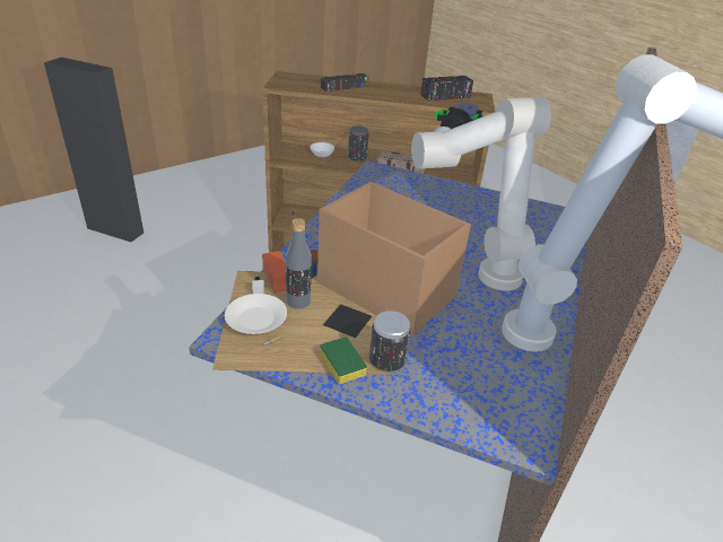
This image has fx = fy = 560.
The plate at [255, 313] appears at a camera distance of 1.35m.
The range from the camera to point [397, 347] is 1.18m.
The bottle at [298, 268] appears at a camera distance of 1.30m.
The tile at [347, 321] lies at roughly 1.34m from the camera.
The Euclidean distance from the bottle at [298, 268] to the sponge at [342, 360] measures 0.25m.
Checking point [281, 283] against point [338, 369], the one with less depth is point [338, 369].
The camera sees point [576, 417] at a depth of 1.00m.
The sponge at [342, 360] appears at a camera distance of 1.20m.
